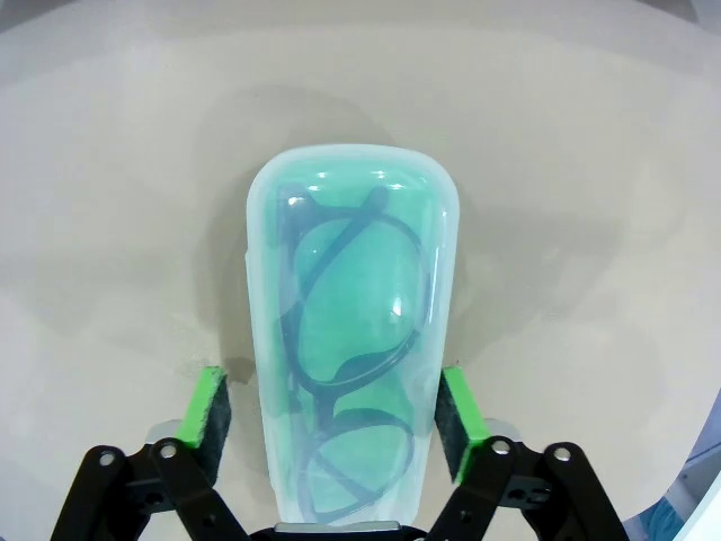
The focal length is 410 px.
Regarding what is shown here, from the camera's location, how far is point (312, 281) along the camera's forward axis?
124 millimetres

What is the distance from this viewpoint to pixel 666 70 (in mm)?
124

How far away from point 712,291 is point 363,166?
20.7 centimetres

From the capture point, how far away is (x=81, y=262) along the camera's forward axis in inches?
5.21

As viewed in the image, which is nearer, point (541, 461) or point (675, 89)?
point (541, 461)

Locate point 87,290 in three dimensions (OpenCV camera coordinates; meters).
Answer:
(-0.109, 0.005, 0.136)

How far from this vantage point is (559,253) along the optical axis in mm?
149

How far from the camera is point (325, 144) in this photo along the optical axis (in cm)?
12.7

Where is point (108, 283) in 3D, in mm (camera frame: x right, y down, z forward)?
(-97, 2, 136)

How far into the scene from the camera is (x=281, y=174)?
0.385 ft

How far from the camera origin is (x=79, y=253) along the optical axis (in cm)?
13.1

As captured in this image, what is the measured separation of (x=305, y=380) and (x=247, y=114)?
0.294 ft

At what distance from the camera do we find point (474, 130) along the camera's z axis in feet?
0.426

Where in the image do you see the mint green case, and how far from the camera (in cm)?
(350, 339), 12.9 cm

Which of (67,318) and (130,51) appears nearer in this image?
(130,51)

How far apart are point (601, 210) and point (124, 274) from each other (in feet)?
0.617

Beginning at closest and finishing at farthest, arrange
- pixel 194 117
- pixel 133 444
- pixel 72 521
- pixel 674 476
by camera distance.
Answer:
pixel 72 521
pixel 194 117
pixel 133 444
pixel 674 476

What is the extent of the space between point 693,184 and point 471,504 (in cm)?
17.6
